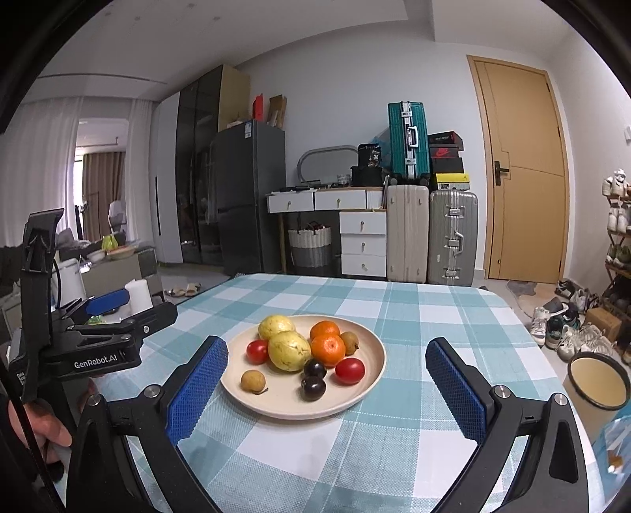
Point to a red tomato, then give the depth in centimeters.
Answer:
(257,351), 29.1 centimeters

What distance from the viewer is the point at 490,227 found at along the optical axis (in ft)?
7.515

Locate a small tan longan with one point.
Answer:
(252, 381)

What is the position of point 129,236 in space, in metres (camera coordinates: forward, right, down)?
(2.912, -3.197, -0.586)

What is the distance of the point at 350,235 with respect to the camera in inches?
80.30

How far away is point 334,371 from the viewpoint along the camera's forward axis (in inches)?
11.15

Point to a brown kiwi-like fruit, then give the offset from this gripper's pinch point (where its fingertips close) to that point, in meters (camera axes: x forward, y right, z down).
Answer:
(349, 341), offset (0.179, 0.028, 0.053)

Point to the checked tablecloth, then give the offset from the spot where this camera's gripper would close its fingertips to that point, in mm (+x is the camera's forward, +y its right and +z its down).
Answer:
[414, 312], offset (304, 164, 37)

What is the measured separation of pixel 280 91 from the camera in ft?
7.789

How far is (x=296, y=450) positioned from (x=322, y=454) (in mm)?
23

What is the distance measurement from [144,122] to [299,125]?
276.9cm

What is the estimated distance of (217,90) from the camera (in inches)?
81.08

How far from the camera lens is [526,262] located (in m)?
2.209

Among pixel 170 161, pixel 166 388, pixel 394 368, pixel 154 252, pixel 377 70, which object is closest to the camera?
pixel 166 388

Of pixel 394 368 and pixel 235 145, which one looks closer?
pixel 394 368

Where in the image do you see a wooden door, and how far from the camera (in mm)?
(521,174), 1975 mm

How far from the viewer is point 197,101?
221.8 centimetres

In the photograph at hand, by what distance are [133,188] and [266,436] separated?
13.614 ft

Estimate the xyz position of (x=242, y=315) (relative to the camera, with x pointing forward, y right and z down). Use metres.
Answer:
(0.445, -0.164, 0.081)

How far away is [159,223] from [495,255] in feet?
15.514

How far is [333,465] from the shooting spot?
157 mm

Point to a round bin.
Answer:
(598, 381)

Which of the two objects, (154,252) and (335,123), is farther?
(335,123)
